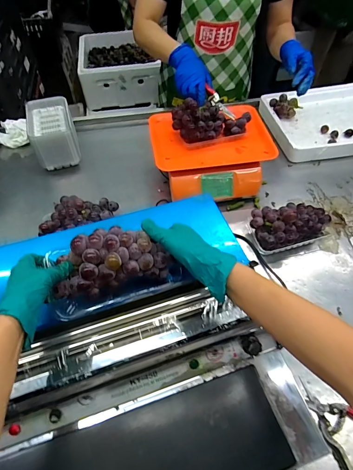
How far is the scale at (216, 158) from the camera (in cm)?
82.8
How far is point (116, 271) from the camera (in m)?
0.396
